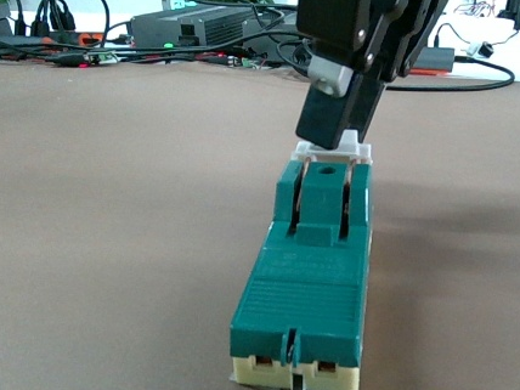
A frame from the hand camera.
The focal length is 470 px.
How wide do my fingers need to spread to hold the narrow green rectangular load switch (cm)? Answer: approximately 4.3 centimeters
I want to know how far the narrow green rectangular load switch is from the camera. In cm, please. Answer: approximately 15.6 centimeters
